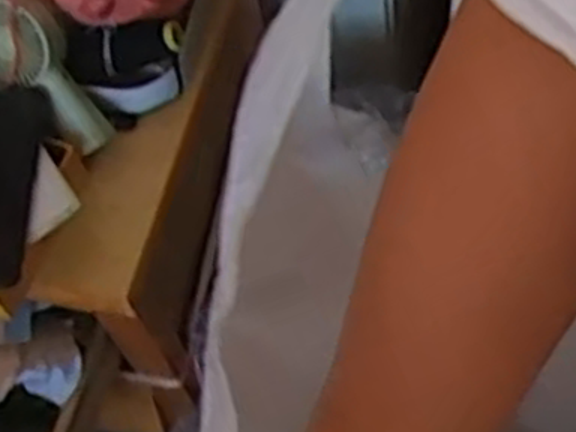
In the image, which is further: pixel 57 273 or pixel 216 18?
pixel 216 18

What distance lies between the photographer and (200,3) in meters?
0.885

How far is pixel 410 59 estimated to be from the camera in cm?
109.8

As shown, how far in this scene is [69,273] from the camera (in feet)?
2.668

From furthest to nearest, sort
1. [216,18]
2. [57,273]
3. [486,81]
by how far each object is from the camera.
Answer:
[216,18]
[57,273]
[486,81]

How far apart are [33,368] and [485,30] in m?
0.648

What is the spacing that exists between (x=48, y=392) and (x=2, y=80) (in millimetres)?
264

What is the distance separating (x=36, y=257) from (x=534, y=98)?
1.838ft

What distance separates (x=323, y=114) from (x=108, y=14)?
454 mm

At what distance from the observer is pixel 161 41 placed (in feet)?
2.753

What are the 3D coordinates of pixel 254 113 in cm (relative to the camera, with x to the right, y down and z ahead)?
(-1.2, -3.7, 37.6)

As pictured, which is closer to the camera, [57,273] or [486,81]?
[486,81]

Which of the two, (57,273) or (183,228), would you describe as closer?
(57,273)

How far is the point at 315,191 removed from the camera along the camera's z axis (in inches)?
17.61

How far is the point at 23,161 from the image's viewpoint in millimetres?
1053

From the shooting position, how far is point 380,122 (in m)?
1.074

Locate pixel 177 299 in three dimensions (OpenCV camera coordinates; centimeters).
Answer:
(-10.6, 8.0, 101.8)

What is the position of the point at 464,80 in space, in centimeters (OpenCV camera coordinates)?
(5.5, -4.3, 32.2)

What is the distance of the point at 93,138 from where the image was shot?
0.852 m

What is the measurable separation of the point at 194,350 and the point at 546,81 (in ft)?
2.456

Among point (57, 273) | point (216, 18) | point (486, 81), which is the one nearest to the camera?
point (486, 81)

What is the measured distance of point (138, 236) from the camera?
33.66 inches
